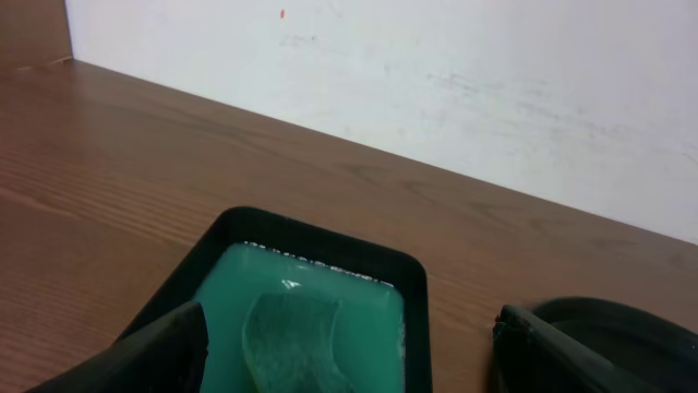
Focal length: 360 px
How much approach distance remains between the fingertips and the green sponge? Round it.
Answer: Approx. 12 centimetres.
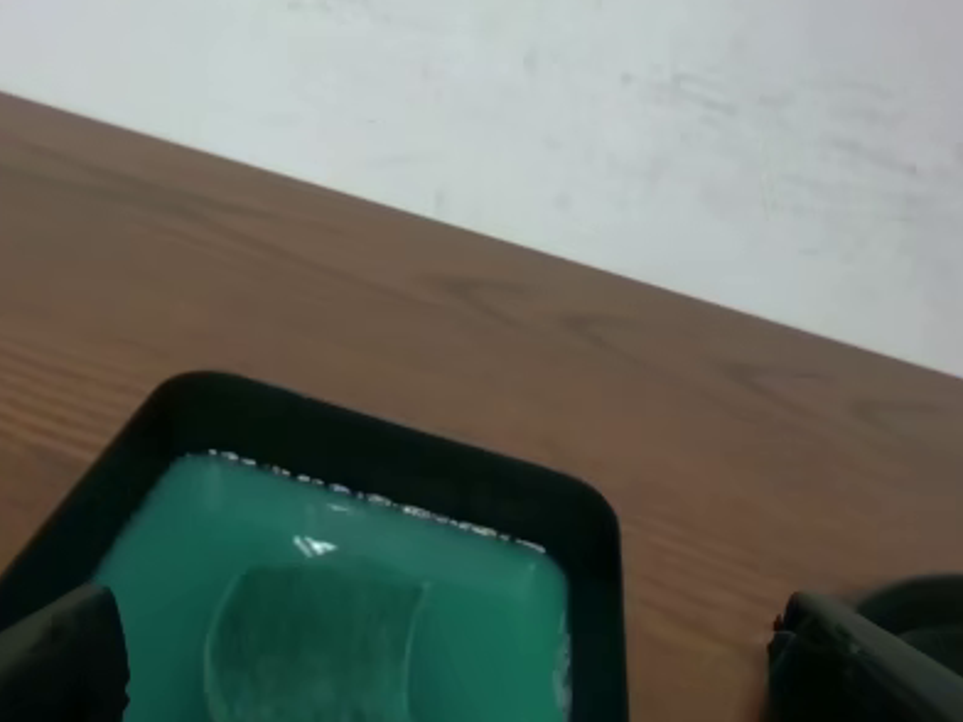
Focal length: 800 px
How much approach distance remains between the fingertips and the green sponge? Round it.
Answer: Approx. 12 centimetres.
